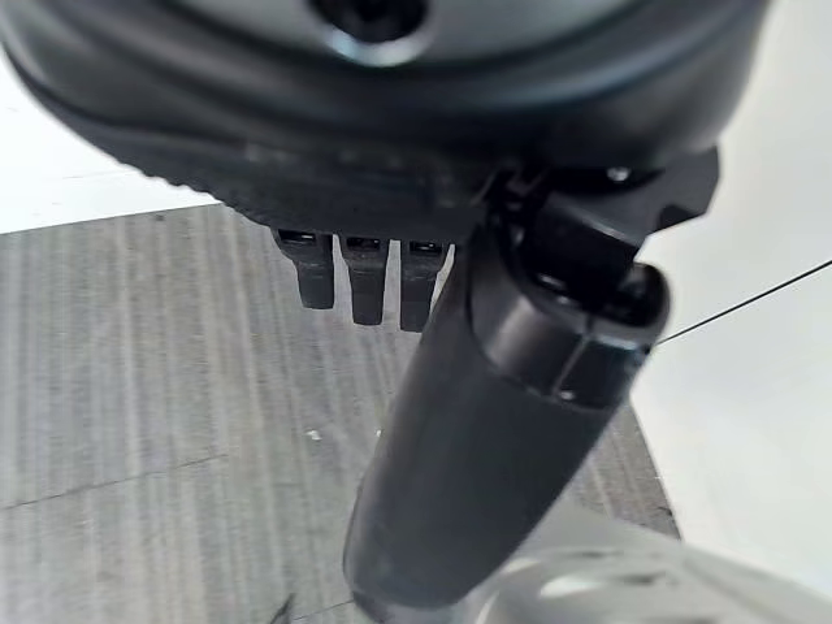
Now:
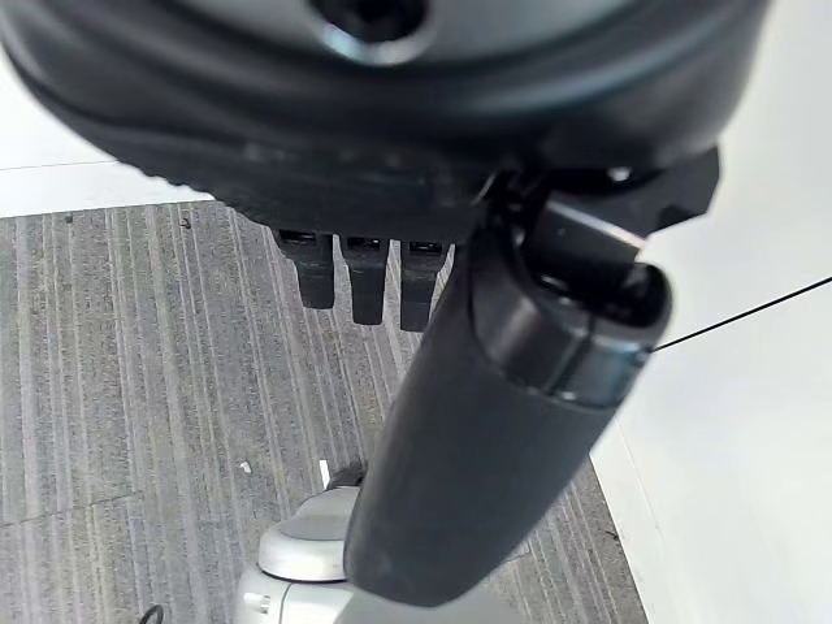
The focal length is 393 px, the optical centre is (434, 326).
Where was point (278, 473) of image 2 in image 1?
[343, 441]
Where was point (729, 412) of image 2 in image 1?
[789, 375]
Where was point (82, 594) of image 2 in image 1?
[175, 544]
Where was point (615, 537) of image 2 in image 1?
[669, 513]
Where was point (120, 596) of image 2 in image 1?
[207, 546]
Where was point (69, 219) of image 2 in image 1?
[160, 217]
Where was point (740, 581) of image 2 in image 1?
[804, 550]
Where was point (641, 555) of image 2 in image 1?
[699, 533]
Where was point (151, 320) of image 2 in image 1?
[230, 305]
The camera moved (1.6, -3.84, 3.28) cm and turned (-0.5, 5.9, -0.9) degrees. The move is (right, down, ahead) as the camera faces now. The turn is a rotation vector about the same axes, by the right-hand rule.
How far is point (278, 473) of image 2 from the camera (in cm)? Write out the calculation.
Same point in image 1: (343, 441)
Lens distortion: small
Without the rotation = (343, 441) rotated by (0.5, -5.9, 0.9) degrees = (298, 439)
Shift in y = 439 − 473 = -34 px
Pixels from centre = 439 − 326 = 113 px
Depth = (focal length × move down − pixels from centre × move ahead) / shift = (393 × (-3.84) − 113 × 3.28) / (-34) = (-1509.12 − 370.64) / (-34) = -1879.76 / (-34) = 55.3 cm
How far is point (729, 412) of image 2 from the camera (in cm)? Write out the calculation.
Same point in image 1: (789, 375)
Lens distortion: small
Without the rotation = (789, 375) rotated by (0.5, -5.9, 0.9) degrees = (721, 373)
Shift in y = 373 − 412 = -39 px
Pixels from centre = 373 − 326 = 47 px
Depth = (focal length × move down − pixels from centre × move ahead) / shift = (393 × (-3.84) − 47 × 3.28) / (-39) = (-1509.12 − 154.16) / (-39) = -1663.28 / (-39) = 42.6 cm
